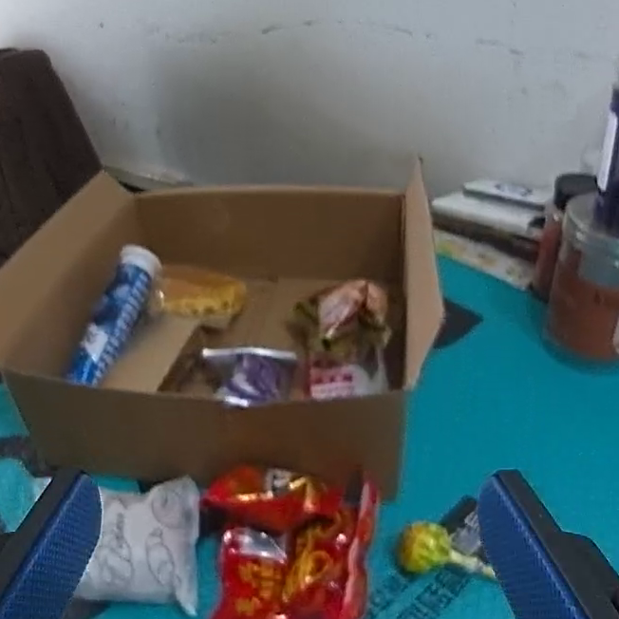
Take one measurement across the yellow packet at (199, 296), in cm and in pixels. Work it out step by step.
Actual size ≈ 6.9 cm
Edge pixels: (157, 284), (243, 309)
Apparent size = √((243 - 157)² + (309 - 284)²) = 90 px
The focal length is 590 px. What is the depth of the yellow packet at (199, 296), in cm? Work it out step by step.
Distance = focal length × actual size / apparent size = 590 × 6.9 / 90 = 45.2 cm
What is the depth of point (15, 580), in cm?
7.6
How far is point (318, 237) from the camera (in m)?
0.483
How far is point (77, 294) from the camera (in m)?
0.396
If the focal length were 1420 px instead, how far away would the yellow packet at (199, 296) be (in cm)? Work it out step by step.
Distance = focal length × actual size / apparent size = 1420 × 6.9 / 90 = 108.9 cm
